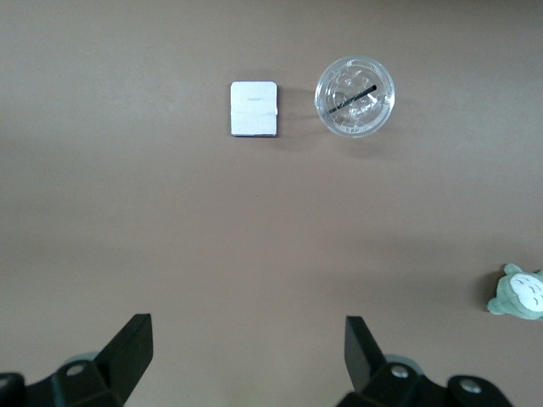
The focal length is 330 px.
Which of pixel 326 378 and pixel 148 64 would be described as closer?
pixel 148 64

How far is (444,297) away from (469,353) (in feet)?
0.41

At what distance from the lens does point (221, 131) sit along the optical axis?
0.56 metres

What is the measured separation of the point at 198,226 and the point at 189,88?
0.780ft

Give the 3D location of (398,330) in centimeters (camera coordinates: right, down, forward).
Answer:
(23.2, 23.4, 60.8)

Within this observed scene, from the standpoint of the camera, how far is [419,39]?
0.52 meters

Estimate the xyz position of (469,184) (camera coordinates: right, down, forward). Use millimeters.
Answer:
(336, -35, 559)

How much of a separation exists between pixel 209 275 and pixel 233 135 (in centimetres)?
25.8

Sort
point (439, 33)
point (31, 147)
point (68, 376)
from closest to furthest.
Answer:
1. point (68, 376)
2. point (439, 33)
3. point (31, 147)

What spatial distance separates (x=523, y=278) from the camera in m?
0.55

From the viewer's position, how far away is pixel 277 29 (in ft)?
1.74

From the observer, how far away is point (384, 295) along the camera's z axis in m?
0.60

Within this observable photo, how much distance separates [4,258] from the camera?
1.999 feet

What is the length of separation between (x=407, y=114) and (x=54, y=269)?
69.3 cm

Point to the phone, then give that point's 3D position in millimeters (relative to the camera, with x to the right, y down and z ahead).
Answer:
[254, 109], at (-32, -155, 536)

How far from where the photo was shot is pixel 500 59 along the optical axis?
0.52 m

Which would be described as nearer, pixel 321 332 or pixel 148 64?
pixel 148 64

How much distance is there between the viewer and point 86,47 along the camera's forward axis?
1.780ft
